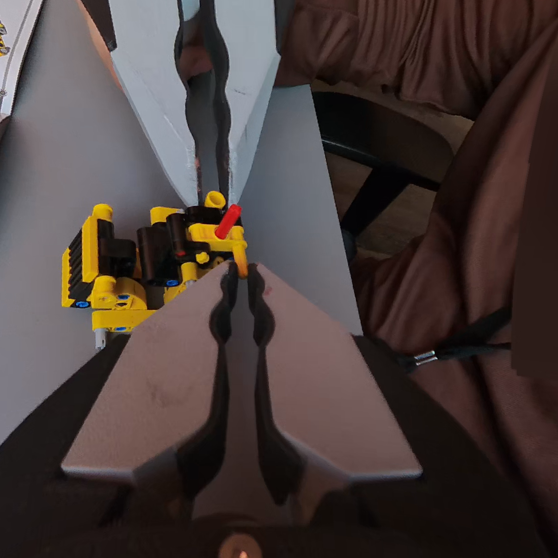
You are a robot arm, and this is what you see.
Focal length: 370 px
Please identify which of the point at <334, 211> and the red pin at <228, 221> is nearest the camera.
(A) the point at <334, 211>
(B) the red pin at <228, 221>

B

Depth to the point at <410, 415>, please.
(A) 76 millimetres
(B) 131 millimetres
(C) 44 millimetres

A

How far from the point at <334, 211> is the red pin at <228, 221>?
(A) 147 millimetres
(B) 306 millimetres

A

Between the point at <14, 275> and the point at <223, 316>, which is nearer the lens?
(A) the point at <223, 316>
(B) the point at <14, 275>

A

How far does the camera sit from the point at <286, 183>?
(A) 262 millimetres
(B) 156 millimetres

A

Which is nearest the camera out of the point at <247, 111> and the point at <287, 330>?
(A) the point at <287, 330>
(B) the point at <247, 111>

A

